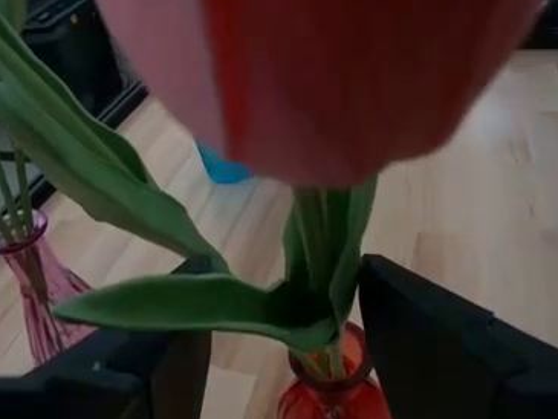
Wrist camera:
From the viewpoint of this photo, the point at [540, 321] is 13.8 in away.
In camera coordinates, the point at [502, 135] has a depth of 20.7 in.
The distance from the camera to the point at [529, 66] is 24.9 in.
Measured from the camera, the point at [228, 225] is 18.3 in away.
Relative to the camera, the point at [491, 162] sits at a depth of 19.3 in.
